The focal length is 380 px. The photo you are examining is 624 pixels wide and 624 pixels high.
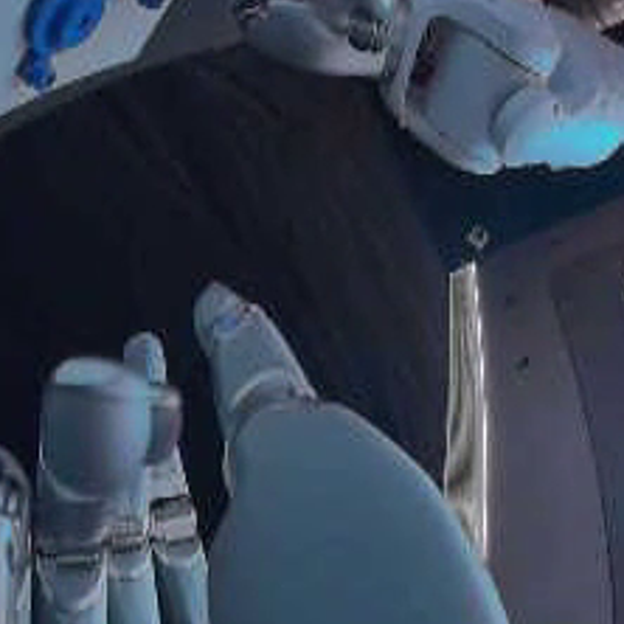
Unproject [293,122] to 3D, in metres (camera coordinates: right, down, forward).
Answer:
(-0.052, -0.599, 1.472)

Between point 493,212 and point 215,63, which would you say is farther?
point 493,212

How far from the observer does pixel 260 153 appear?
3.945 ft

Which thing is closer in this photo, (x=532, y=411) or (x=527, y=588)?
(x=527, y=588)

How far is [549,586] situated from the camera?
4.158ft

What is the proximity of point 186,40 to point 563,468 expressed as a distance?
6.252ft

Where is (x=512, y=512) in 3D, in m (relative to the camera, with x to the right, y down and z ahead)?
(0.966, 0.670, 1.550)

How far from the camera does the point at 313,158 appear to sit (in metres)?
1.51

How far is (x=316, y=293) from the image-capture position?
1.24 metres

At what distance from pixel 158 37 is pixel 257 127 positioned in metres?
0.91

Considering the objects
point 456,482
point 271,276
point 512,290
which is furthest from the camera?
point 512,290

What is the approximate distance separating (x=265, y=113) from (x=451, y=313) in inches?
70.98

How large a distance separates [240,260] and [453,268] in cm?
223.5

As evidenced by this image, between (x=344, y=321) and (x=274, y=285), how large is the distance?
38.5cm

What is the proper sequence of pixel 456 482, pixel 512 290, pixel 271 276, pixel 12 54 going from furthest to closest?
pixel 512 290 → pixel 456 482 → pixel 271 276 → pixel 12 54

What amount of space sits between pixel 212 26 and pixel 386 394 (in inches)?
49.99

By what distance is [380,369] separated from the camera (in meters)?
1.53

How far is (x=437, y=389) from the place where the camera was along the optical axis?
2069mm

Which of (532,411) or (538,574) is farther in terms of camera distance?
(532,411)

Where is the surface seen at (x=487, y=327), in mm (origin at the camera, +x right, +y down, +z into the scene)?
(1141, 32, 2397)

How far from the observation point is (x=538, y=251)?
8.301 ft

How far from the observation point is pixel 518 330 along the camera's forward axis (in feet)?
7.29

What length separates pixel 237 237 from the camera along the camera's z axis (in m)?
0.99
